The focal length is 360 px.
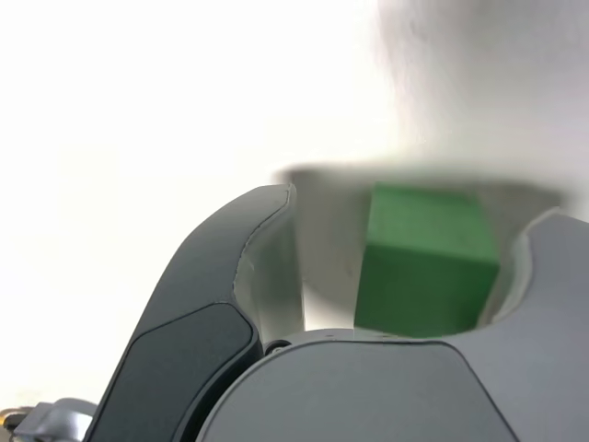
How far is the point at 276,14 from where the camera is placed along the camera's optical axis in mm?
120

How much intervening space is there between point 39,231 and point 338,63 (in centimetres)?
20.2

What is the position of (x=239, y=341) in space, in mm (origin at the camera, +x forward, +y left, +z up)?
(67, 10, -22)

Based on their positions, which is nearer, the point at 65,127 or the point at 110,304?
the point at 65,127

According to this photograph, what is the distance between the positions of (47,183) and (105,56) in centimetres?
8.7

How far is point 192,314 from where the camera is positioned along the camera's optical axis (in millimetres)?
73

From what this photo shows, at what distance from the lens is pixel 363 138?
0.135m

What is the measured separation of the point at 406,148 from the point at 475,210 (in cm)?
3.3

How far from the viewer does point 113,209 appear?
0.620 ft

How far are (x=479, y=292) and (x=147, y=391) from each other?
0.094 meters

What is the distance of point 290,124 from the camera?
139 millimetres

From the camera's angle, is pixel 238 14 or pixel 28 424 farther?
pixel 28 424

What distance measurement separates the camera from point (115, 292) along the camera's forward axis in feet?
0.749

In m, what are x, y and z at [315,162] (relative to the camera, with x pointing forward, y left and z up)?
(0.145, -0.009, 0.024)

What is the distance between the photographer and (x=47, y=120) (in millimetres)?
169

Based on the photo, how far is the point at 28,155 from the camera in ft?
0.603

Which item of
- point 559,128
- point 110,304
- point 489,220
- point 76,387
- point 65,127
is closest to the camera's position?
point 559,128

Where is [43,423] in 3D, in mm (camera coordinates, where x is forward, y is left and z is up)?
(322, 224, -182)

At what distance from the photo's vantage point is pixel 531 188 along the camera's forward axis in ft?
0.422

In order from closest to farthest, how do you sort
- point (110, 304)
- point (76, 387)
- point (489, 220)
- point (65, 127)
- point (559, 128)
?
point (559, 128) < point (489, 220) < point (65, 127) < point (110, 304) < point (76, 387)

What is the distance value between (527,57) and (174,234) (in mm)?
165

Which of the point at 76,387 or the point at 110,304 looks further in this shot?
the point at 76,387

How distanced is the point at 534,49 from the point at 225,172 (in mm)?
118
